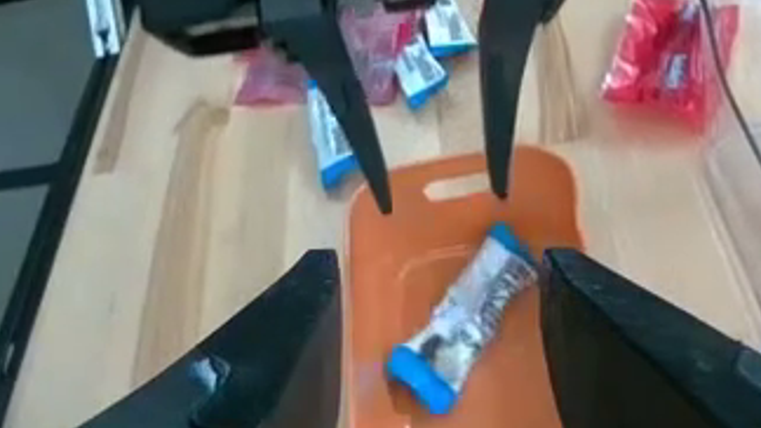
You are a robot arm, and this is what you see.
**How big is the gap between the gripper tips and the red candy packet at pixel [661, 78]?
(A) 367mm (B) 609mm (C) 221mm (D) 1013mm**
(A) 367mm

